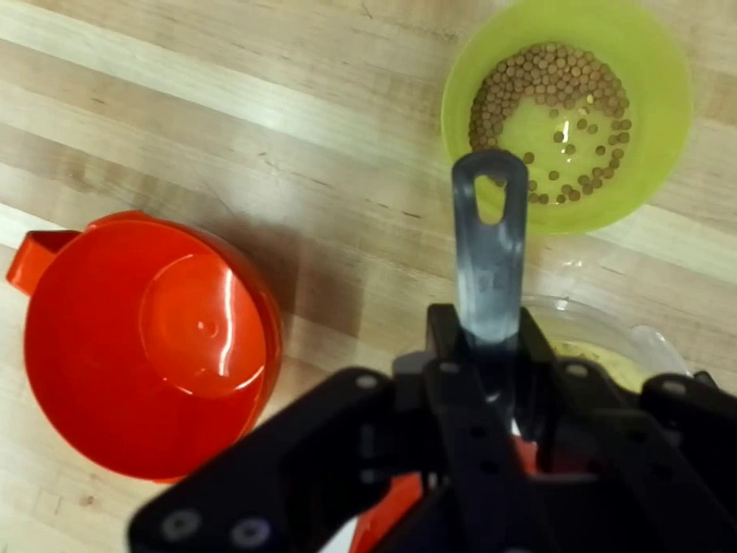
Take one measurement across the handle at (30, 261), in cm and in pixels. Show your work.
Real size ≈ 3.6 cm
Endpoints: (12, 285), (55, 231)
Size in the image = √((55 − 12)² + (285 − 231)²) = 69 px
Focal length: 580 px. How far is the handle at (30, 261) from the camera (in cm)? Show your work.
Depth = focal length × real size ÷ size in the image = 580 × 3.6 ÷ 69 = 30.3 cm
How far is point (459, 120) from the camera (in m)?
0.321
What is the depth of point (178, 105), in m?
0.371
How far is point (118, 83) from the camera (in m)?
0.377
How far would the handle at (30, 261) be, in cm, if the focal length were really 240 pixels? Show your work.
Depth = focal length × real size ÷ size in the image = 240 × 3.6 ÷ 69 = 12.5 cm
